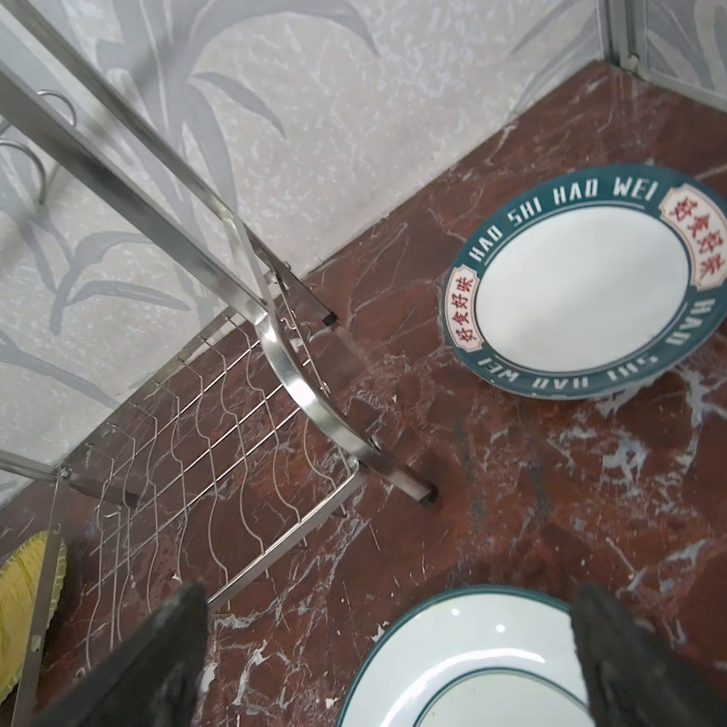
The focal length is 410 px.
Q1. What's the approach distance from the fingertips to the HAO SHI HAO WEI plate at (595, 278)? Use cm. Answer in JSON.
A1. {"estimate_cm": 24.8}

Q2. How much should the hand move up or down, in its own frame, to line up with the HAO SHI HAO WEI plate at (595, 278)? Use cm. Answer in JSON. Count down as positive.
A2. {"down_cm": -0.2}

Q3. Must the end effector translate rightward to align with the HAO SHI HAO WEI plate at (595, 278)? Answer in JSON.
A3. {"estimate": true}

